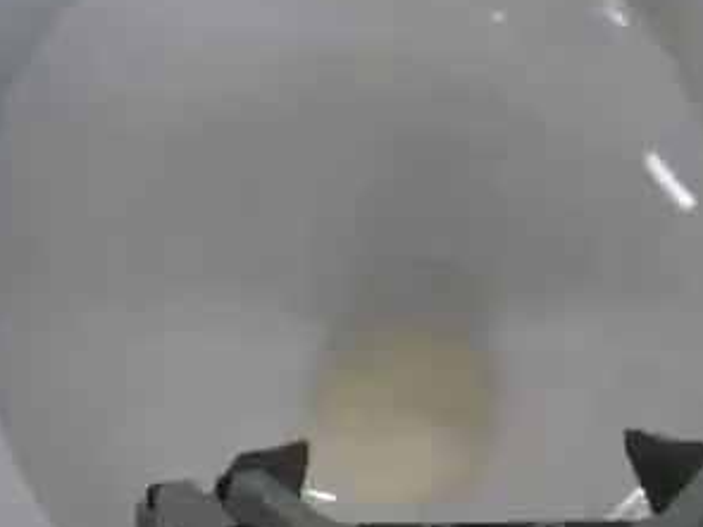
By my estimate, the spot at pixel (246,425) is 32 cm from the camera.
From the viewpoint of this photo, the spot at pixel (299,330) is 32 cm away.
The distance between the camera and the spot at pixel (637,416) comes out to 35 cm.
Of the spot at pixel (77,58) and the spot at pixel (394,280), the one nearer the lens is the spot at pixel (77,58).
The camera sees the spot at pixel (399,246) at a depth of 33 cm.
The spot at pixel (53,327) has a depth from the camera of 30 cm.
